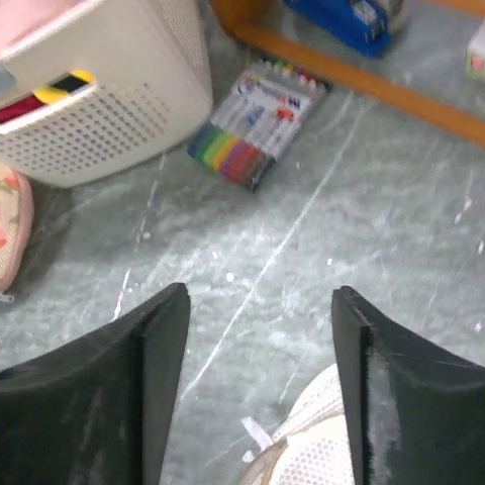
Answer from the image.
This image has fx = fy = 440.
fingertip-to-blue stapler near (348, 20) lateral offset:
Right 7.5 cm.
